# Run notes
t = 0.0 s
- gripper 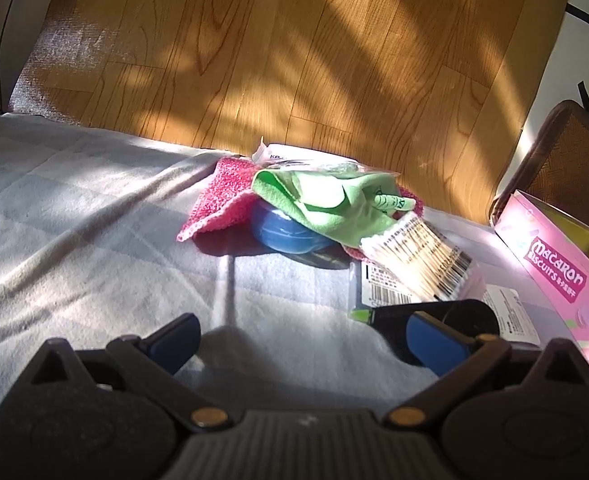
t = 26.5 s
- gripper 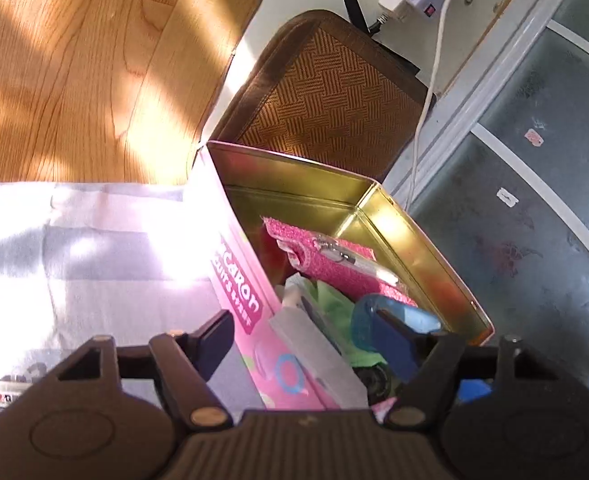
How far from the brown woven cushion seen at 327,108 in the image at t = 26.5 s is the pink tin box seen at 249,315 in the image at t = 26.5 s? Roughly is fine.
Roughly 321 mm in a straight line.

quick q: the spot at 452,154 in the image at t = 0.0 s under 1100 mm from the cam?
yep

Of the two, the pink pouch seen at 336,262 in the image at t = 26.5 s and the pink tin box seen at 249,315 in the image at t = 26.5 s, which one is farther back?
The pink pouch.

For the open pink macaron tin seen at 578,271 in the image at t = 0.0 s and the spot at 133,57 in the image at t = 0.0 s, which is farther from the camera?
My answer is the spot at 133,57 in the image at t = 0.0 s.

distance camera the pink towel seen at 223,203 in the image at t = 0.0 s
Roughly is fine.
Approximately 204 mm.

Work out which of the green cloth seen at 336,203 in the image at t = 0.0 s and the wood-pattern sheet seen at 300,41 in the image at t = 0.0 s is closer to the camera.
That's the green cloth.

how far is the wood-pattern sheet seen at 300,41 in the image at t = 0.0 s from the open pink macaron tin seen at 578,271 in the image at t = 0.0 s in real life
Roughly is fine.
They're about 439 mm apart.

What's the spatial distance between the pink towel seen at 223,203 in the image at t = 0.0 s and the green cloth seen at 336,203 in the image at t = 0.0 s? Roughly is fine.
Estimated: 69 mm.

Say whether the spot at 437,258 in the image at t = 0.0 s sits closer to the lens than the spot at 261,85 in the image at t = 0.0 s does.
yep

